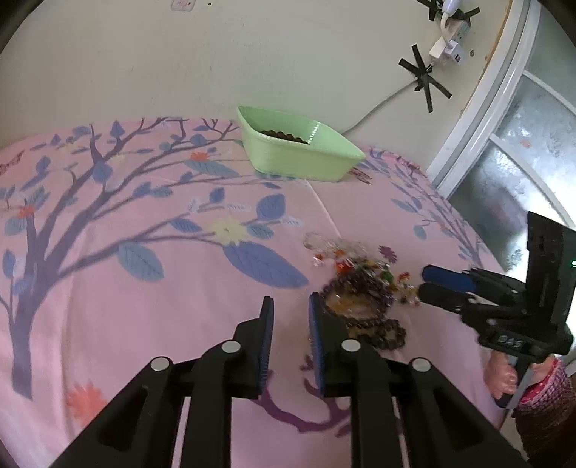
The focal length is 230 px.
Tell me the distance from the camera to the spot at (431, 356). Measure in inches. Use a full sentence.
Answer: By my estimate, the spot at (431, 356) is 6.4 inches from the camera.
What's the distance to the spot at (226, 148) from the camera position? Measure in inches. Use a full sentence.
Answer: Relative to the camera, the spot at (226, 148) sits at a depth of 12.1 inches.
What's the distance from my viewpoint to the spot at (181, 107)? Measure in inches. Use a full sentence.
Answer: The camera is separated from the spot at (181, 107) by 12.4 inches.
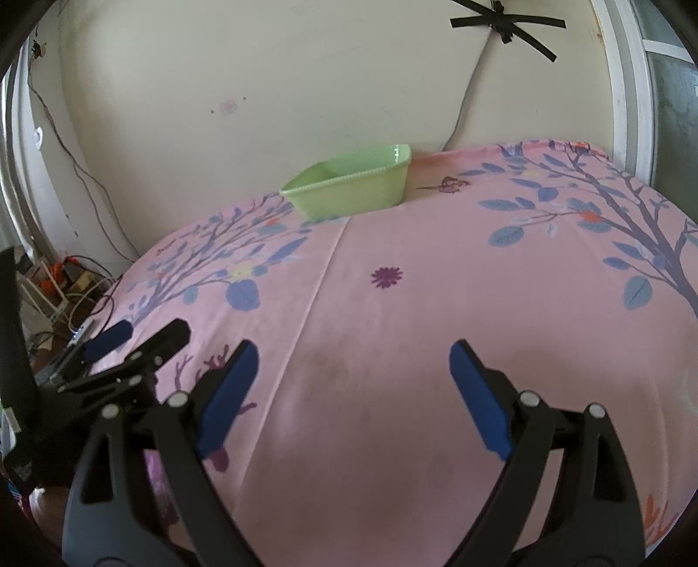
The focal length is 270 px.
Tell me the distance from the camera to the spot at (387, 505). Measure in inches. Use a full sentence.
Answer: By my estimate, the spot at (387, 505) is 3.5 inches from the camera.
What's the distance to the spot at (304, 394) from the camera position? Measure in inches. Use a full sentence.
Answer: Relative to the camera, the spot at (304, 394) sits at a depth of 5.9 inches.
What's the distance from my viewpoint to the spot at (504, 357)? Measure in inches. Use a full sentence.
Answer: The camera is separated from the spot at (504, 357) by 5.0 inches.
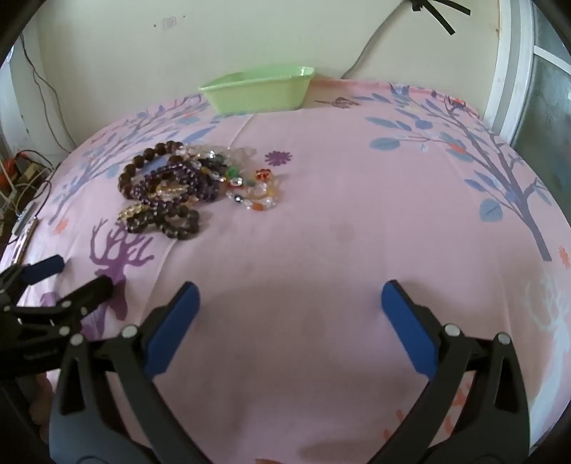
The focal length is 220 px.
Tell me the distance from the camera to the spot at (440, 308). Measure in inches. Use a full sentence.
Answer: By my estimate, the spot at (440, 308) is 3.8 inches from the camera.
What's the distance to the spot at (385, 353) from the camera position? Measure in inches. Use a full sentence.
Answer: Relative to the camera, the spot at (385, 353) sits at a depth of 3.5 inches.
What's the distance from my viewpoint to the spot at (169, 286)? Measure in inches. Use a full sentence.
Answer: The camera is separated from the spot at (169, 286) by 4.7 inches.
